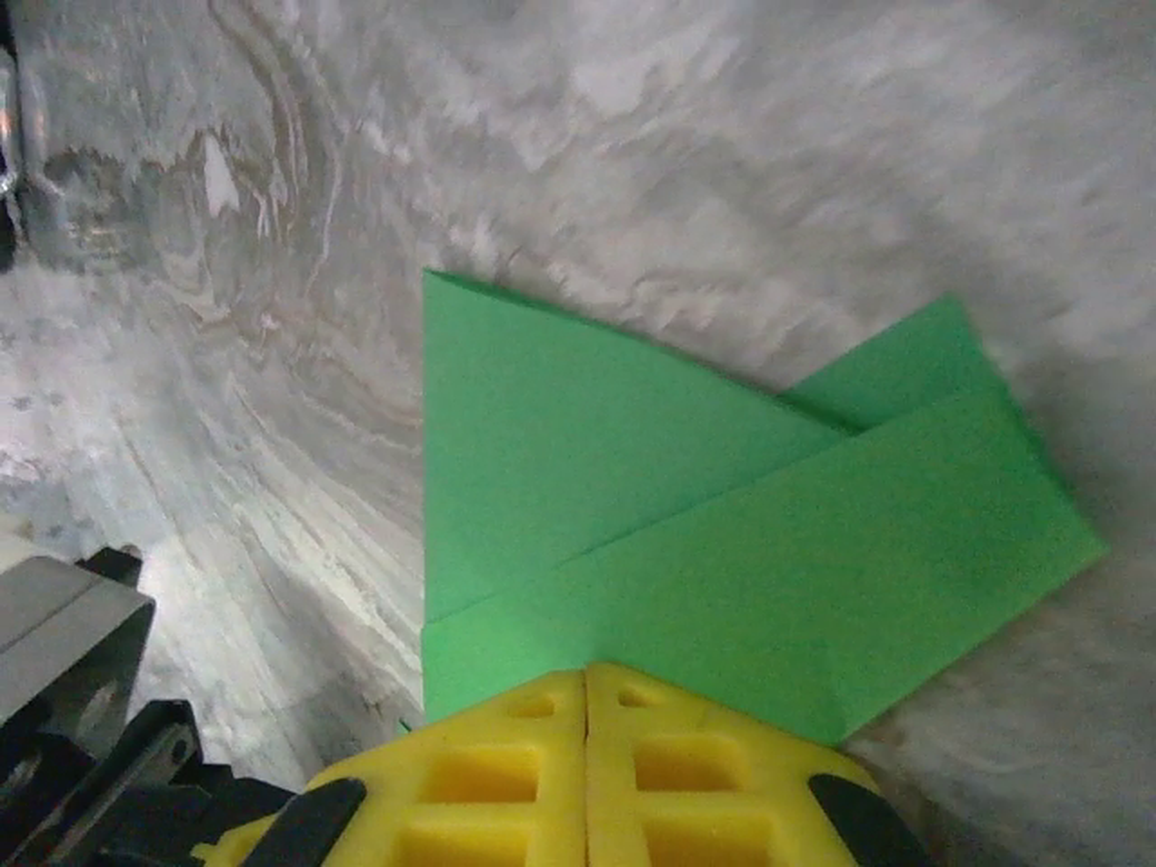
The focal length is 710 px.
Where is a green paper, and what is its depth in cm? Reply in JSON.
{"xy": [808, 595], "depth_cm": 6.7}
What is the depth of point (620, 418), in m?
0.080
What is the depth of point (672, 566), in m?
0.078
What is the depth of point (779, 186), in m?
0.061
